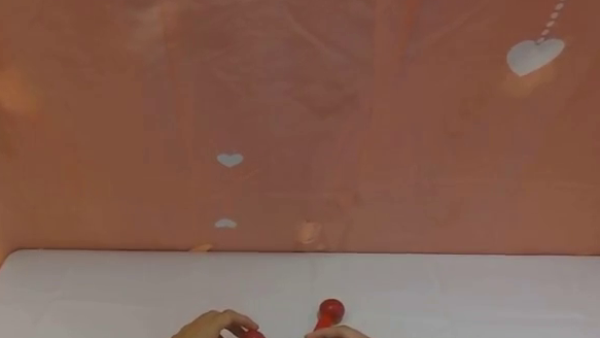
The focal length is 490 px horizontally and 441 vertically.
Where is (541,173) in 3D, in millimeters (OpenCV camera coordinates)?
(313, 10, 681)

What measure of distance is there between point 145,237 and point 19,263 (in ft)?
0.692

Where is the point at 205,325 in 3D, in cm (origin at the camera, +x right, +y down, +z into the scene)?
(-10.5, 19.4, 51.6)

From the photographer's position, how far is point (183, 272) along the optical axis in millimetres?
732

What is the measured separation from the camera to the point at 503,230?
0.762 meters

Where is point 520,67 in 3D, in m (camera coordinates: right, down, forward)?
(0.234, -0.118, 0.578)

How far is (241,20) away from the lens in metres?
0.480

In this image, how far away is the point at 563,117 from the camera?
624mm

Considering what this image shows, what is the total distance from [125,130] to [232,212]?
0.636ft

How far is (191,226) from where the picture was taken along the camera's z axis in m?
0.702

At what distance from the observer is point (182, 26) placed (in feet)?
1.580

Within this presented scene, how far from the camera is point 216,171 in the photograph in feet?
2.007

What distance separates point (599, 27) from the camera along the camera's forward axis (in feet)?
1.812

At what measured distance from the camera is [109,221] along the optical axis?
685mm
